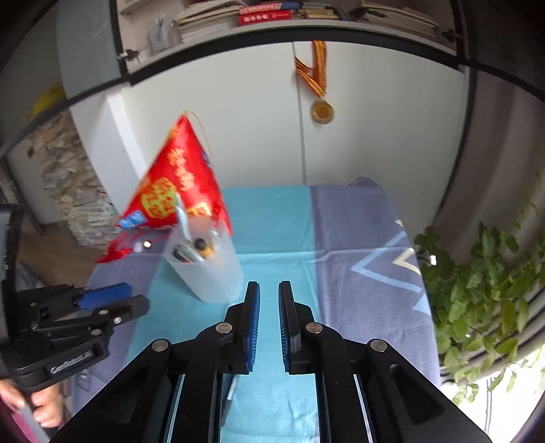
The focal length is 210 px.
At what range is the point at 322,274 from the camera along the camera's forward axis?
0.27 meters

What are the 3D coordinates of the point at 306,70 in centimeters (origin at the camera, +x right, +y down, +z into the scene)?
(8.5, -38.8, 38.7)

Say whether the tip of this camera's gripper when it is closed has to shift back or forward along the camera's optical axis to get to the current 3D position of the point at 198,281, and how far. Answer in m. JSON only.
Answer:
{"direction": "forward", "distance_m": 0.092}

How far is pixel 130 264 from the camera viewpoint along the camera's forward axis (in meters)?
0.32

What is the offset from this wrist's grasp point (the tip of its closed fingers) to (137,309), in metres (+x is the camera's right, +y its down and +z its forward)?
(-0.112, 0.027, 0.012)

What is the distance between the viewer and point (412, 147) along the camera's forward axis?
48.8cm

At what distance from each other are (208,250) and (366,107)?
52.7 centimetres

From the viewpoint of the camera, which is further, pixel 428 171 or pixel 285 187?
pixel 428 171

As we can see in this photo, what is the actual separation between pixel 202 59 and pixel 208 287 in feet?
1.77

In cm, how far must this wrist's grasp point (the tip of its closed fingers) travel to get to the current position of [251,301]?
3.1

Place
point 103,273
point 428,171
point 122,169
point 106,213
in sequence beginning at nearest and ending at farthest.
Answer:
point 103,273 → point 428,171 → point 122,169 → point 106,213

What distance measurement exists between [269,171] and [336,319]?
49.9 centimetres

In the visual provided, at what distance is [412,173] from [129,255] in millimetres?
795

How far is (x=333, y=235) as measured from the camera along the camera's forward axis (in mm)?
312

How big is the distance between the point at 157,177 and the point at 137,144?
44.8cm

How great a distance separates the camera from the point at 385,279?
0.806 feet

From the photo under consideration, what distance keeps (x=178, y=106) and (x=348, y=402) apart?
2.176 feet

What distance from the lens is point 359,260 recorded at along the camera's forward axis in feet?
0.89

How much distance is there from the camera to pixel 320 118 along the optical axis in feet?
1.55

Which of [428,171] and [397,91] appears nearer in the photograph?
[397,91]

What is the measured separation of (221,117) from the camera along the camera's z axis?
50.4 cm

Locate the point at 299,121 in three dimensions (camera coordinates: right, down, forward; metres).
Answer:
(0.076, -0.296, 0.498)

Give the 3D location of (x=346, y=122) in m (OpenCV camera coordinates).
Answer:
(0.202, -0.294, 0.480)

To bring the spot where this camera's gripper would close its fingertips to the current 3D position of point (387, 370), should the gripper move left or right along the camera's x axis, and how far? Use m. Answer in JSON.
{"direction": "right", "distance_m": 0.037}

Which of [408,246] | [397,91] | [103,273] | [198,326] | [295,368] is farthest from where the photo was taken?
[397,91]

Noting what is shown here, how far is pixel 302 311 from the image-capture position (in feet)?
0.30
